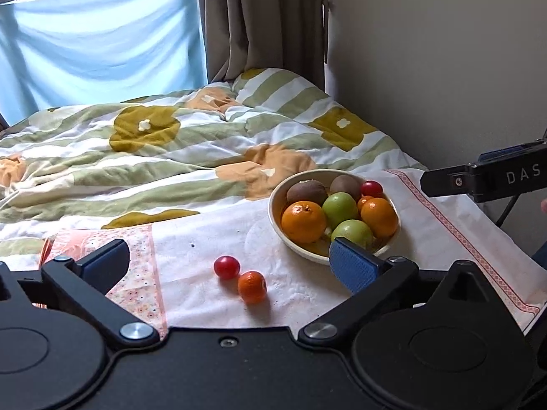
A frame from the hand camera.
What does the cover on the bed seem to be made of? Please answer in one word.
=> Fabric
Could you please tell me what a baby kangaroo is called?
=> A joey
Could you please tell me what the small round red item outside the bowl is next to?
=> A small orange fruit
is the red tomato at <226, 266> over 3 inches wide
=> no
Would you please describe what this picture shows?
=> A black gripper is held over a bed with a patterned cover and a white cloth, on which there is a bowl of fruit with a couple of small round items beside it.
